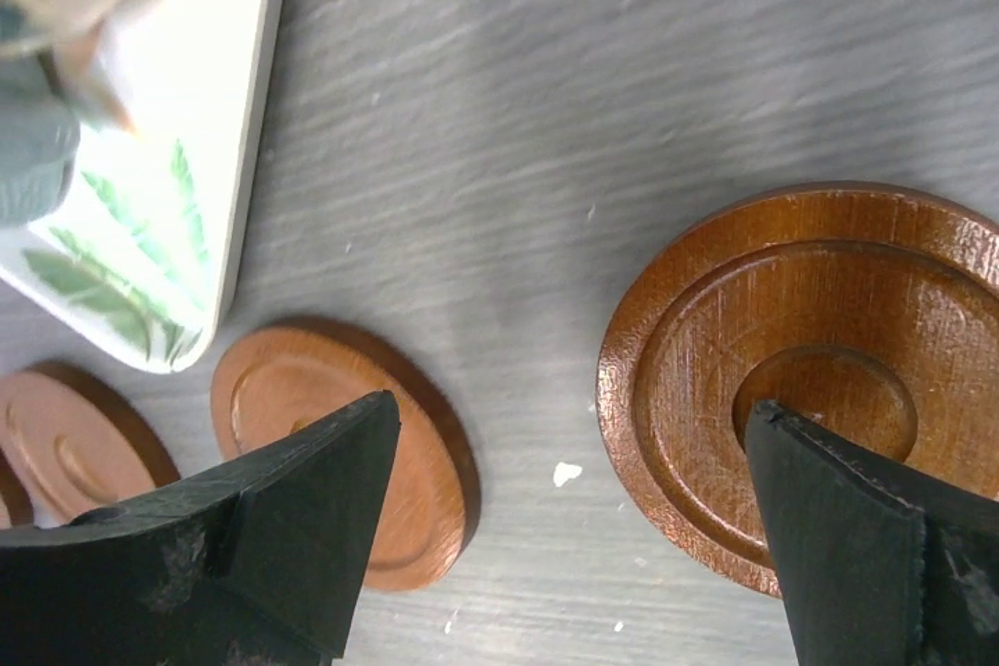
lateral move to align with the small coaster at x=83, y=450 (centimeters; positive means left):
+23
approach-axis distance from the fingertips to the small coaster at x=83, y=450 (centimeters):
6
